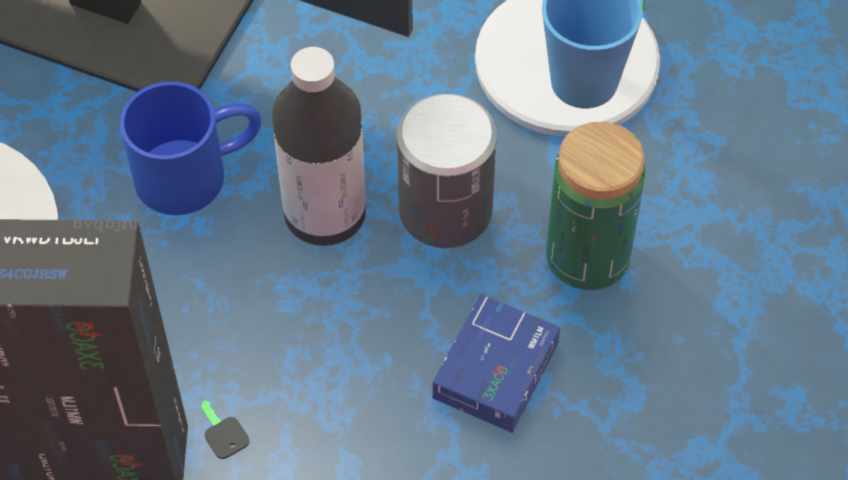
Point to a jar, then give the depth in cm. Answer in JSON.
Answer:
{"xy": [595, 205], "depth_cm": 134.3}

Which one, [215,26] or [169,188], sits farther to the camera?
[215,26]

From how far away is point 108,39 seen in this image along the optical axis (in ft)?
5.13

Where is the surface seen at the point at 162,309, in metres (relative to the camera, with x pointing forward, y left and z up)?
(1.440, 0.200, -0.053)

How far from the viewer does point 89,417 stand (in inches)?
48.82

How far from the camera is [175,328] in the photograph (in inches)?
56.34

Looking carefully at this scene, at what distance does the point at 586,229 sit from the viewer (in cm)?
137.0

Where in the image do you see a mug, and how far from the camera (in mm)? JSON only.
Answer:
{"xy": [176, 131], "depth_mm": 1507}

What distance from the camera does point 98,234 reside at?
114.1cm

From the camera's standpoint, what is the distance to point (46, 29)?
5.152 feet

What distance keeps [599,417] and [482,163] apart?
20.7cm

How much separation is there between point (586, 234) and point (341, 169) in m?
0.19

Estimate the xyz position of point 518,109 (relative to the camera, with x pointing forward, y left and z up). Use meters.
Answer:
(1.521, -0.076, 0.105)

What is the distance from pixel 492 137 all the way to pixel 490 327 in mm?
141

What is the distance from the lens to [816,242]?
1471mm

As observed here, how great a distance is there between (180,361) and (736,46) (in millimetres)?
534

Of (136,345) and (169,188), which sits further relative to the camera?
(169,188)

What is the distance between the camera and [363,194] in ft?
4.76

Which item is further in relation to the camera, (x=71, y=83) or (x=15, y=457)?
(x=71, y=83)
